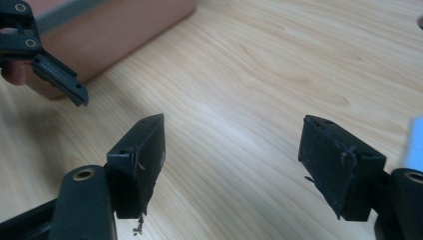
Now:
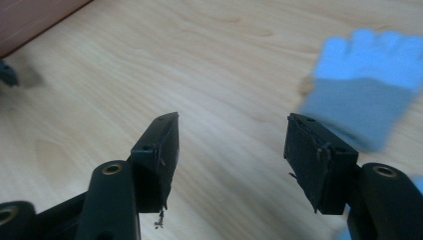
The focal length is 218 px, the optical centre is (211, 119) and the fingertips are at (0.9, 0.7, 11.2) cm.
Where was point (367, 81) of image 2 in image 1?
out of view
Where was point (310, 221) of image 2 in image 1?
out of view
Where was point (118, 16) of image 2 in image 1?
[177, 61]
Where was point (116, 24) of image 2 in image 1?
[176, 70]
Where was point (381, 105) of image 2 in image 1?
out of view
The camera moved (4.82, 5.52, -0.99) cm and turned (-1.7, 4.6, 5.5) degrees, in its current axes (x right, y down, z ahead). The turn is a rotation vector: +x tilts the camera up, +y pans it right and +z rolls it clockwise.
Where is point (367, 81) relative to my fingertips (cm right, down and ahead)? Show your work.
Same point in image 1: out of view, so can't triangulate
Depth: about 16.7 cm
Right of the camera: about 12.1 cm
Down from the camera: about -3.0 cm
Offset = (right, down, depth) - fingertips = (12.1, -3.0, 16.7) - (0.9, 0.7, 11.2) = (11.2, -3.7, 5.5) cm
Between the fingers? no
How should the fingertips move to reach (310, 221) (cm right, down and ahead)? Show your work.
Same point in image 1: out of view, so can't triangulate
Depth: about 13.5 cm
Right of the camera = (x - centre x) * depth / focal length = (310 - 211) * 13.5 / 218 = 6.1 cm
Down from the camera = (y - centre y) * depth / focal length = (221 - 119) * 13.5 / 218 = 6.3 cm
Offset = (right, down, depth) - fingertips = (6.1, 6.3, 13.5) - (0.9, 0.7, 11.2) = (5.2, 5.6, 2.3) cm
Between the fingers? no
